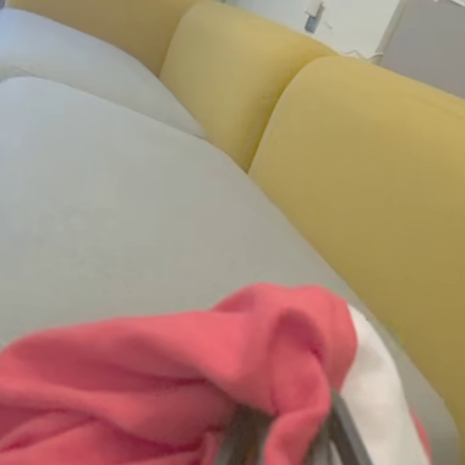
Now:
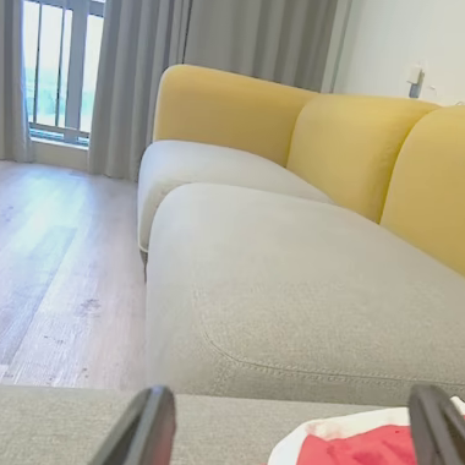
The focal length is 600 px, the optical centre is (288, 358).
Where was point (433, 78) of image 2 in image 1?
[332, 16]
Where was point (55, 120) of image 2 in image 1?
out of view
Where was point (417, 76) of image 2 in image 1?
[317, 8]
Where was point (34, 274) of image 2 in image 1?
out of view
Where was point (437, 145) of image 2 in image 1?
[322, 98]
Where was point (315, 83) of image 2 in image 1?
out of view
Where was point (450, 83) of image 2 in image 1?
[349, 27]
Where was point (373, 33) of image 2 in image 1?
out of view
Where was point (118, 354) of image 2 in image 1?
out of view
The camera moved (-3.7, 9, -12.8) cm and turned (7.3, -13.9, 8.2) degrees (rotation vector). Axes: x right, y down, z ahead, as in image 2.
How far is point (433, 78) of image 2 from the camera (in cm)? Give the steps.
Same point in image 1: (332, 16)
Lens distortion: too large to triangulate
Depth by eye ≈ 214.7 cm
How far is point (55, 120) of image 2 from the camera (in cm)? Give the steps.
Same point in image 1: out of view, so can't triangulate
Depth by eye ≈ 348.3 cm
